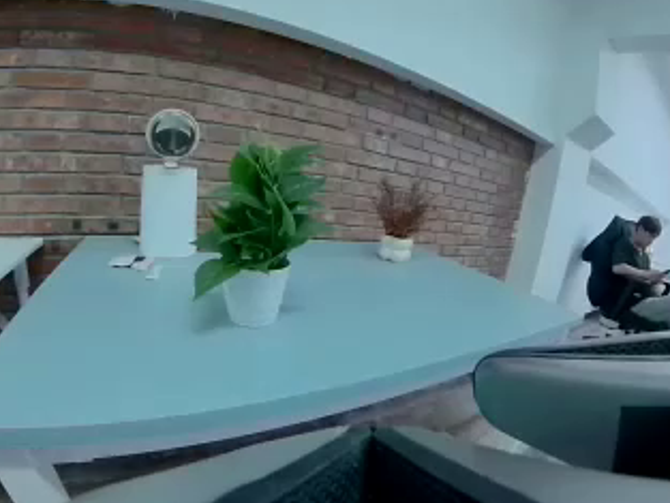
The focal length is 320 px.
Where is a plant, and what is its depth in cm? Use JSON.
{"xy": [262, 219], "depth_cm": 39.6}
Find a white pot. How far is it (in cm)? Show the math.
Pixel: (257, 292)
Edge pixels: (228, 300), (281, 296)
Size in the image = sqrt((281 - 228)^2 + (300 - 296)^2) = 53 px
True size ≈ 7.7 cm
Distance = focal length * true size / size in the image = 320 * 7.7 / 53 = 46.5 cm
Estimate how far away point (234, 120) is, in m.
0.891
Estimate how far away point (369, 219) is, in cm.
125.9
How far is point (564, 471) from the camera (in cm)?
6.5
